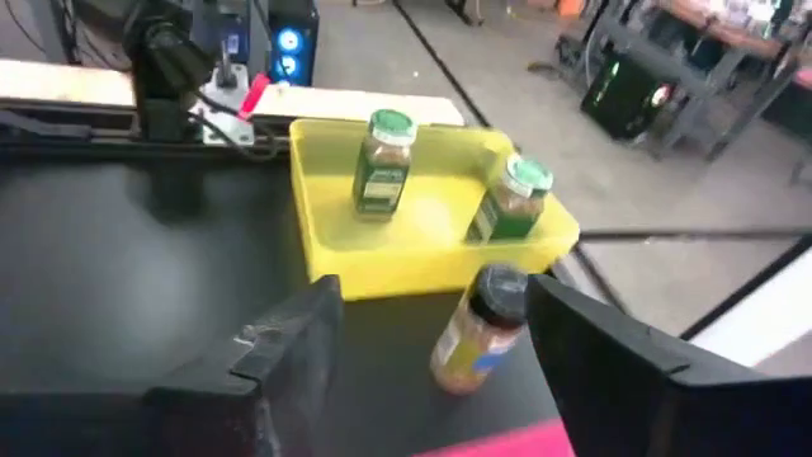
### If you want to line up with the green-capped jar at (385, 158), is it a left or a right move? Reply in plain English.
In this image, the green-capped jar at (385, 158) sits on the gripper's left.

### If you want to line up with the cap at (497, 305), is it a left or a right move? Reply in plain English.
In this image, the cap at (497, 305) sits on the gripper's right.

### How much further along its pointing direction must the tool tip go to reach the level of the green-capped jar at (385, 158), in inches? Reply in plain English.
The fingertips would come level with the green-capped jar at (385, 158) after a forward move of 10.9 inches.

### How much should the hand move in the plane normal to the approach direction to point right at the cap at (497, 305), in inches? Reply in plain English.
The sideways and vertical offset from the gripper's axis to the cap at (497, 305) is 1.8 inches to the right and 3.1 inches down.

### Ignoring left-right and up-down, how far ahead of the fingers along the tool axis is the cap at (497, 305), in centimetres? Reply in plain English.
Depth-wise, along the approach, the cap at (497, 305) lies in front of the fingers by 12.2 centimetres.

